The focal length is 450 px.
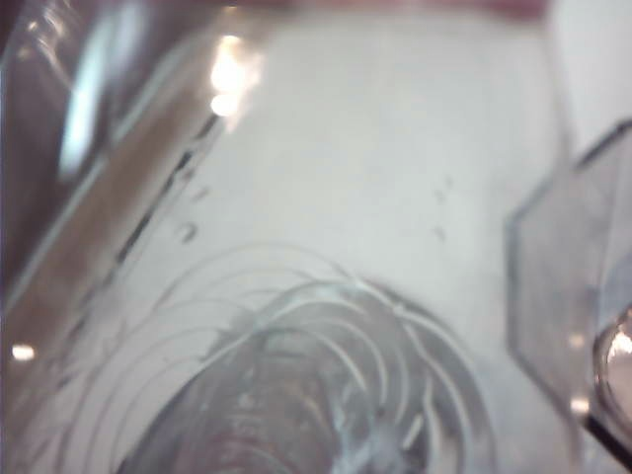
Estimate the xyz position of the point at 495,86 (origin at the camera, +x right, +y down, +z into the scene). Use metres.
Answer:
(0.090, -0.080, 0.239)

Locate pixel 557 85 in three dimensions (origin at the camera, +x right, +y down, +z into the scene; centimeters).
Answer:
(11.4, -7.5, 22.0)

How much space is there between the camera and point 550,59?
0.747ft

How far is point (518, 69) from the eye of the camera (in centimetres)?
23.5

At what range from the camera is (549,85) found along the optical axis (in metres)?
0.22

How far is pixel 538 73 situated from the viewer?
8.99 inches

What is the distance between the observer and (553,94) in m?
0.22

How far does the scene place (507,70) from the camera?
0.24m

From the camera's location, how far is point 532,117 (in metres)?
0.22

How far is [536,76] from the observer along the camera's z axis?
0.23m

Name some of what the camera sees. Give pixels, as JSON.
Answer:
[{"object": "ribbed bottle", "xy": [296, 375]}]
